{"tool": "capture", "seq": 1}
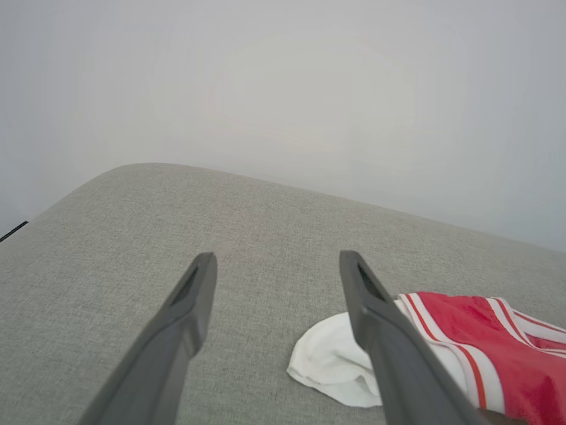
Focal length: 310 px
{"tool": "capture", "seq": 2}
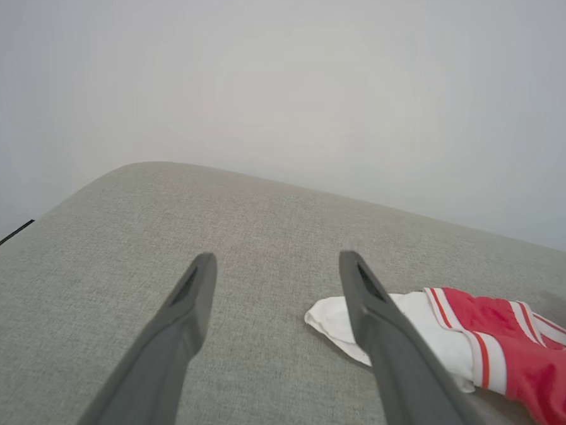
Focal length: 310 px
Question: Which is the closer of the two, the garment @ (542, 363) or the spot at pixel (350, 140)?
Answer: the garment @ (542, 363)

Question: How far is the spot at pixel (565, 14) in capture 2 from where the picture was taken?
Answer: around 41 centimeters

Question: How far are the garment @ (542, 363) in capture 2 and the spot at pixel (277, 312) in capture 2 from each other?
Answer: around 17 centimeters

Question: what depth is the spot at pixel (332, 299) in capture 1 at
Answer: around 25 centimeters

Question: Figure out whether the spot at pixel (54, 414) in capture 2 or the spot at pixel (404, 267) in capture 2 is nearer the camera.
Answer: the spot at pixel (54, 414) in capture 2

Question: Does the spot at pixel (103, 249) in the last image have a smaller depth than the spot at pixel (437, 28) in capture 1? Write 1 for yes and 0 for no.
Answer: 1

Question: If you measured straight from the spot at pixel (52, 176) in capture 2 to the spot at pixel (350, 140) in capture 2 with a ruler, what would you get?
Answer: around 63 centimeters

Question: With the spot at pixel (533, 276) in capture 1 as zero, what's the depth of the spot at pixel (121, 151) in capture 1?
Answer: around 28 centimeters

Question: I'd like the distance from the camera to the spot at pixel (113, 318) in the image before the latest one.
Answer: around 21 centimeters

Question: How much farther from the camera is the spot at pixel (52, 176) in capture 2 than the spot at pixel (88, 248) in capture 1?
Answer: 39 centimeters

